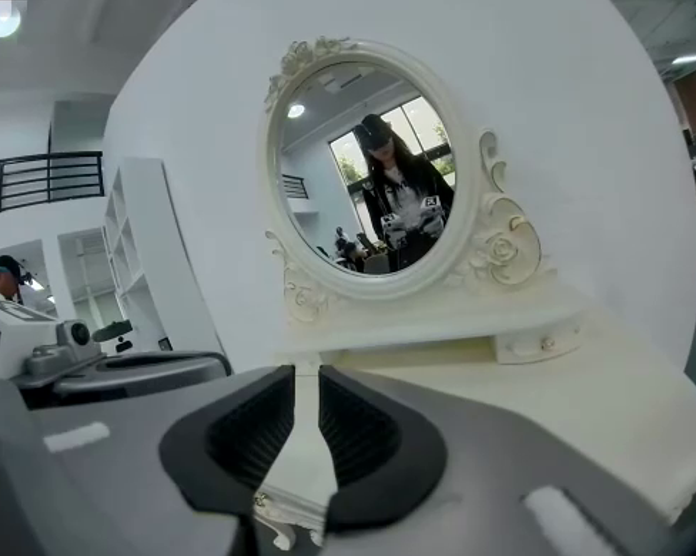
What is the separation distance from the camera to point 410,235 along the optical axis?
492mm

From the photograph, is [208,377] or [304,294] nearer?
[208,377]

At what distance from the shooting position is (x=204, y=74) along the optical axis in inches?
21.27

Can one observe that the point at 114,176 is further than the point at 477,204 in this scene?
Yes

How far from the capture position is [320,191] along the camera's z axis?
21.66 inches

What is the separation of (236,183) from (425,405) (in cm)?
79.3

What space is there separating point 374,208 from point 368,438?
497mm

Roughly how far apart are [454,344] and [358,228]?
0.354m

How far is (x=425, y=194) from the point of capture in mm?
449

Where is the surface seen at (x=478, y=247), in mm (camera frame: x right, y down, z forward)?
(269, -58, 418)

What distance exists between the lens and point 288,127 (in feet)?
1.656

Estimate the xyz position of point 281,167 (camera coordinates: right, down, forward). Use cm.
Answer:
(-18.4, -32.1, 55.2)

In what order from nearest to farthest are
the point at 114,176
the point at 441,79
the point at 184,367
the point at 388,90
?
the point at 184,367
the point at 441,79
the point at 388,90
the point at 114,176

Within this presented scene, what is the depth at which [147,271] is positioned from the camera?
74.1 cm

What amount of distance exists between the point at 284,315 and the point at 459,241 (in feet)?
1.796

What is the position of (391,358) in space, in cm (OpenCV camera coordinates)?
(10.7, 19.2, 51.0)

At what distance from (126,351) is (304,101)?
2.433m

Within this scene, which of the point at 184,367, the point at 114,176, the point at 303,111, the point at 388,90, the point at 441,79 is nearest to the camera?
the point at 184,367

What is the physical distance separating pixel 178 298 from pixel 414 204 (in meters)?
1.089

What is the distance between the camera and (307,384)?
20.01 inches

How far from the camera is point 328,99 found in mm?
446

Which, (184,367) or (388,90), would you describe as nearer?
(184,367)

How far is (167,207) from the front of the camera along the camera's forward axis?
86.7cm
